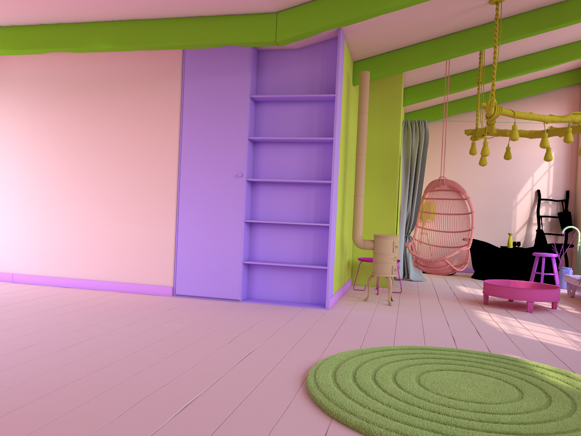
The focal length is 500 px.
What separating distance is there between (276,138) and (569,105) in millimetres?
7196

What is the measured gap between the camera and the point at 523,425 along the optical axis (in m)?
2.45

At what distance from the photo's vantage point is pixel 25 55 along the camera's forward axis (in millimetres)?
6370

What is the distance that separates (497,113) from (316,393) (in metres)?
4.09

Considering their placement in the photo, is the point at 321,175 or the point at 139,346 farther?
the point at 321,175

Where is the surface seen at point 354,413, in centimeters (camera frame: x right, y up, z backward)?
(31, -93, -248)

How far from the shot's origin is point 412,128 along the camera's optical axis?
8.78m

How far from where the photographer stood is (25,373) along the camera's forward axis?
9.84 feet

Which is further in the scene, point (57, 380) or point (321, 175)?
point (321, 175)

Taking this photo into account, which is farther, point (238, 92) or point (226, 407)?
point (238, 92)

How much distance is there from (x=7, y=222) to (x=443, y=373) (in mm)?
5719

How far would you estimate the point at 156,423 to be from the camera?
2366mm

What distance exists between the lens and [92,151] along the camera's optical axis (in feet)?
20.2

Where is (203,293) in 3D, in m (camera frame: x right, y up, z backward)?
(-1.00, -0.80, -5.81)

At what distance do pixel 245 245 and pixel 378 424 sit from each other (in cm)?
363

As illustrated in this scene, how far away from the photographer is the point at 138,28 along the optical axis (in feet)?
16.8

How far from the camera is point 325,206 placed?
573cm

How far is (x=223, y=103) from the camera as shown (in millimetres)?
5737

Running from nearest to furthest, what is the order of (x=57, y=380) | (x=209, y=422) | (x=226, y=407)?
(x=209, y=422) → (x=226, y=407) → (x=57, y=380)

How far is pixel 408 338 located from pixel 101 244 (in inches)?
151

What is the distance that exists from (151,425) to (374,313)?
11.3ft

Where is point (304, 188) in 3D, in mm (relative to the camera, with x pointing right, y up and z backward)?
(160, 403, -5789)

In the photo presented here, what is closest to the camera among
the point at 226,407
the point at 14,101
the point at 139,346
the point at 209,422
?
the point at 209,422
